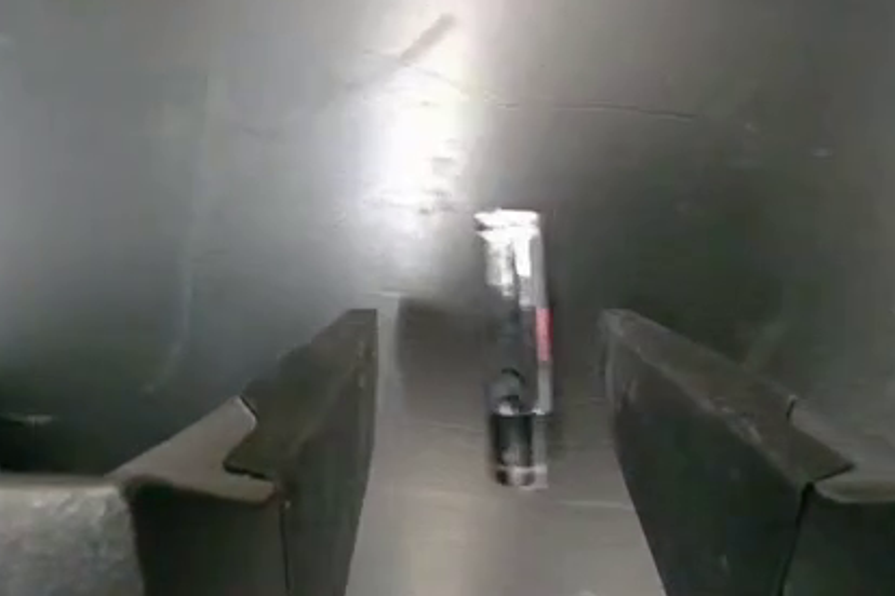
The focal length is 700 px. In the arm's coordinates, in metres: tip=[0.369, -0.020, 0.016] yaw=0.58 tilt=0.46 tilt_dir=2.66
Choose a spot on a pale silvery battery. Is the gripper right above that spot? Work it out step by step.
Pale silvery battery: pixel (511, 290)
Going straight down, the gripper lands at: (499, 333)
Error right in the picture ≈ 0.003 m
Error up in the picture ≈ 0.008 m
Picture right, in the arm's axes = (cos(yaw), sin(yaw)) = (cos(0.58), sin(0.58)) = (0.836, 0.548)
Picture up, in the arm's axes = (-sin(yaw), cos(yaw)) = (-0.548, 0.836)
Move = error right * picture right + error up * picture up = 0.003 * (0.836, 0.548) + 0.008 * (-0.548, 0.836) = (-0.002, 0.008) m
Goal = tip + move = (0.369, -0.020) + (-0.002, 0.008) = (0.367, -0.012) m
Distance to move = sqrt((-0.002)^2 + 0.008^2) = 0.008 m
Lined up (within 0.02 m)? 0.008 < 0.02, so yes
